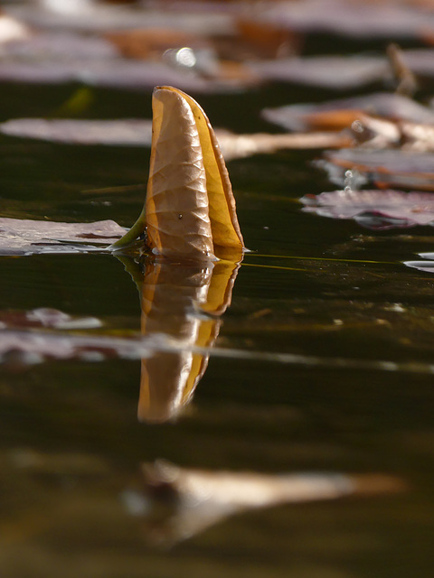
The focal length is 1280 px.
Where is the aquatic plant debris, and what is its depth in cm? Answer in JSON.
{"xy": [185, 186], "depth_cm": 74.3}
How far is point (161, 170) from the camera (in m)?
0.747
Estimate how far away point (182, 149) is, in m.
0.741
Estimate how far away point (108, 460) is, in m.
0.498
